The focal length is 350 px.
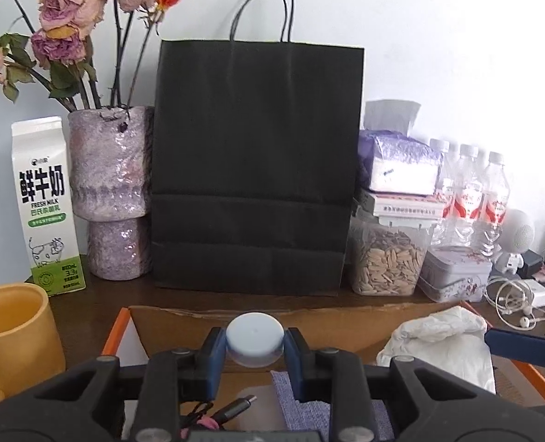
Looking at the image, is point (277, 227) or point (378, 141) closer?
point (378, 141)

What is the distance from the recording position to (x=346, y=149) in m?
0.404

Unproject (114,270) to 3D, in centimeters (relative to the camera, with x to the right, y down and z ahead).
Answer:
(-22.2, 6.7, 44.7)

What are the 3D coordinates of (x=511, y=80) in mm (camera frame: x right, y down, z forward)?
(441, -269, 488)

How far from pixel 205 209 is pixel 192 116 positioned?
117 millimetres

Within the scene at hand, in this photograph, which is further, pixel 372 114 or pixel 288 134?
pixel 372 114

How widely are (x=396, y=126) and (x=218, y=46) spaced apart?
0.244 meters

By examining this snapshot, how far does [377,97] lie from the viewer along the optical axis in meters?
0.498

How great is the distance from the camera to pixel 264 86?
0.397 metres

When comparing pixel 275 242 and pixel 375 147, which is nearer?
pixel 375 147

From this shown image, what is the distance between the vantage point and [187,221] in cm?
43.2

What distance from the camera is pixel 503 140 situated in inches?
20.49

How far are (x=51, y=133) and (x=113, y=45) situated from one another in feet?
0.592

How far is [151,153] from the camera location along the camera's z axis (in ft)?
1.335

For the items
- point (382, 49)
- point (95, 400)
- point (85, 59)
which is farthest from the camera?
point (382, 49)

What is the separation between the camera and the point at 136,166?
41.5 centimetres

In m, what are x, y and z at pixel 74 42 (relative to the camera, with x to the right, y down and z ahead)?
(-0.204, -0.195, 0.286)

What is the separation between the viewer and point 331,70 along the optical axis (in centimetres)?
38.2

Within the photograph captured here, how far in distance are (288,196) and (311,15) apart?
28.9 centimetres

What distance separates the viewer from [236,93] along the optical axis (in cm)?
39.8

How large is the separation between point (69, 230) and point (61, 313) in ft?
0.349

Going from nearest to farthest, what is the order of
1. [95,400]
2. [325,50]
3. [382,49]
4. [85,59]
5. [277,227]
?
1. [95,400]
2. [85,59]
3. [325,50]
4. [277,227]
5. [382,49]

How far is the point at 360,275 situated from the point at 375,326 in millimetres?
158
